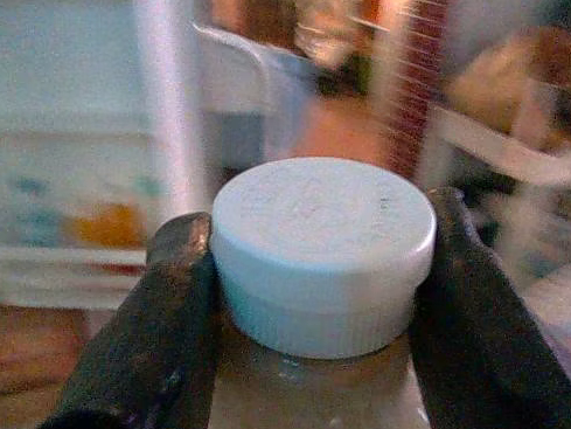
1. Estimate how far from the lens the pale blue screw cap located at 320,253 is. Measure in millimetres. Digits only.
69
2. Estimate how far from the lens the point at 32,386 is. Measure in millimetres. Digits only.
960
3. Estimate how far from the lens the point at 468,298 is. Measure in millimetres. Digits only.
68
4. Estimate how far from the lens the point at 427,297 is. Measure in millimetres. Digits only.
79
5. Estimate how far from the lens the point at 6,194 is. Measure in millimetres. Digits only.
787
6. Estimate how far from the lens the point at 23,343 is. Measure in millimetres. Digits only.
933
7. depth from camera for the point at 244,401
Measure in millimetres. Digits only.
87
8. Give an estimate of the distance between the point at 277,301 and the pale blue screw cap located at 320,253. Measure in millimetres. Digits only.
10
